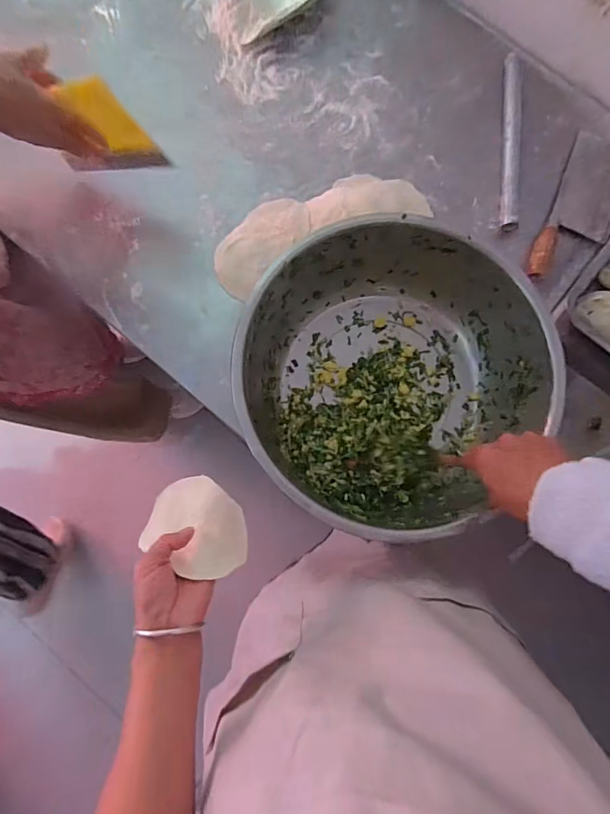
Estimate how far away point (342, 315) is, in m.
0.538
